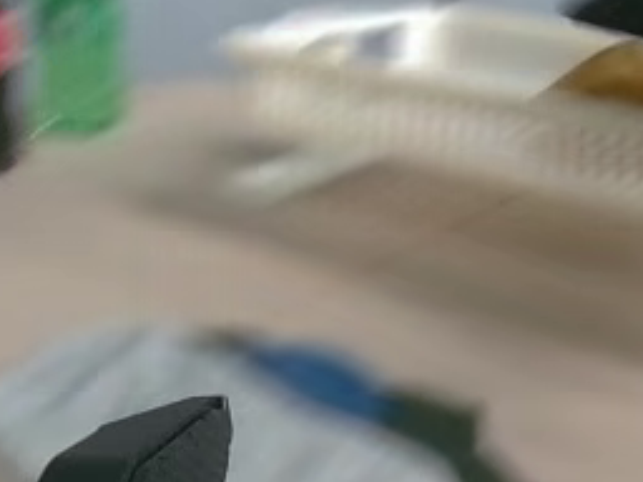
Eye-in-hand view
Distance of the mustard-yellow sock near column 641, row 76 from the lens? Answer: around 43.3 cm
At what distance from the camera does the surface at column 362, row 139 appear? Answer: around 51.8 cm
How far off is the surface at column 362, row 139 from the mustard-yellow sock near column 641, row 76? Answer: around 14.8 cm
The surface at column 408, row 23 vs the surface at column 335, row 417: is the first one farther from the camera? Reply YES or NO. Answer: YES
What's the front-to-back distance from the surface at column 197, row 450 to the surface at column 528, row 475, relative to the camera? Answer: around 24.6 cm
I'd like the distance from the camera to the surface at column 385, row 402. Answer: around 33.3 cm
